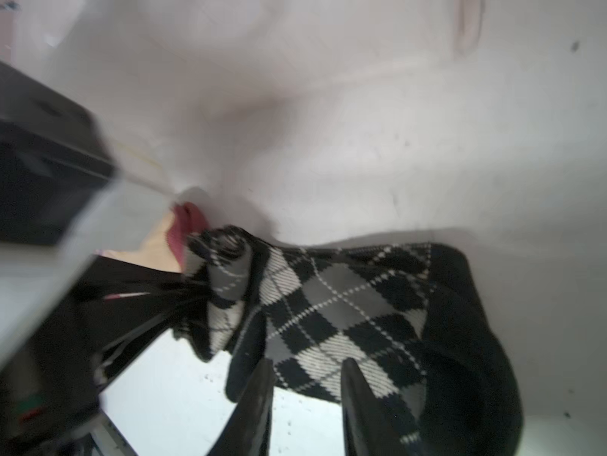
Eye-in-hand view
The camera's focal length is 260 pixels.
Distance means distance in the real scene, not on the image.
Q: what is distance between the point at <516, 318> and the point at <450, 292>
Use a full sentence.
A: The vector from the point at <516, 318> to the point at <450, 292> has a length of 2.5 cm.
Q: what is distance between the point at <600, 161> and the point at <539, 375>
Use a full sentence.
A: The vector from the point at <600, 161> to the point at <539, 375> has a length of 7.5 cm.
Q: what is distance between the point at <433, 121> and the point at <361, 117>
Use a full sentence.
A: The vector from the point at <433, 121> to the point at <361, 117> has a length of 3.7 cm.
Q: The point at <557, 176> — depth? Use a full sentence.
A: Along the camera's viewing axis, the point at <557, 176> is 9.3 cm out.
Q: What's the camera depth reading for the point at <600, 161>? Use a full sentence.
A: From where the picture was taken, the point at <600, 161> is about 8.7 cm away.
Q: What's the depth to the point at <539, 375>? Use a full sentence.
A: The estimated depth of the point at <539, 375> from the camera is 9.5 cm.
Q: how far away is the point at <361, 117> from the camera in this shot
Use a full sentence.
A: The estimated depth of the point at <361, 117> from the camera is 13.7 cm.
